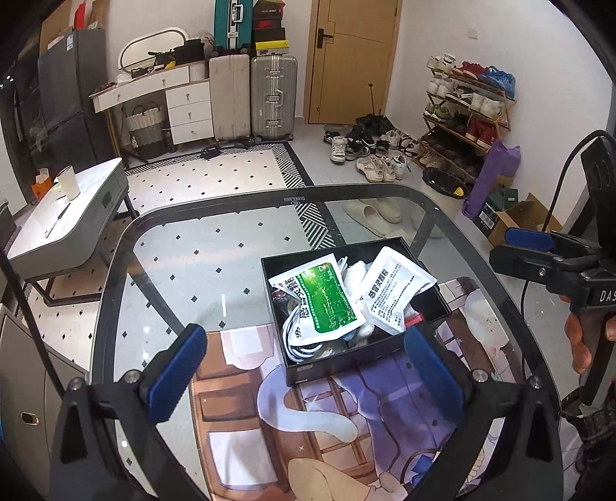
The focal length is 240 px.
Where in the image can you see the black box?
(347, 364)

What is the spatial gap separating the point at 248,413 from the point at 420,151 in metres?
2.118

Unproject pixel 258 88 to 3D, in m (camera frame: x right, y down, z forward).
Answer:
(-0.348, -1.220, 1.387)

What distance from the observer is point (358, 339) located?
19.7 centimetres

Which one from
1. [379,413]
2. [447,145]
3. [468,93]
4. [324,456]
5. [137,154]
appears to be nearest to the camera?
[324,456]

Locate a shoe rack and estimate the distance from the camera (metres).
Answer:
(470, 104), 0.991 metres

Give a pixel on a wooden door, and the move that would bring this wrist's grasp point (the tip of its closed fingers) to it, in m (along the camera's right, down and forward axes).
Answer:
(354,58), offset (0.470, -1.965, 1.543)

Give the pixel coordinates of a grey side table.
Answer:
(66,220)

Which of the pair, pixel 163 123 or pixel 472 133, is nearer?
pixel 472 133

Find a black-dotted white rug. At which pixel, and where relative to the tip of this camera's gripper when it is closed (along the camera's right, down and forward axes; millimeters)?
[216, 177], offset (-553, -514, 1188)

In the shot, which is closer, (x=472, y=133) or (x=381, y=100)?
(x=472, y=133)

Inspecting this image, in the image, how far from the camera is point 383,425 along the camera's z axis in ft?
0.630

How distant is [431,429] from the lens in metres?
0.183

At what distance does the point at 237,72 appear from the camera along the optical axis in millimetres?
1250

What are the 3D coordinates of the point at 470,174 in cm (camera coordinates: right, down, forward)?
(108.1, -53.9, 121.7)

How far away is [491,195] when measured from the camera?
107.5 centimetres

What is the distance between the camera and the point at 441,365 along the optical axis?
6.9cm

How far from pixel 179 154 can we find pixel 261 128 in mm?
697

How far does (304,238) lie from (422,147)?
148.7 cm

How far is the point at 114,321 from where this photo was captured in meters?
0.257

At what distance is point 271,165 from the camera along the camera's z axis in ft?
4.748

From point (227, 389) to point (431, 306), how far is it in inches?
9.47
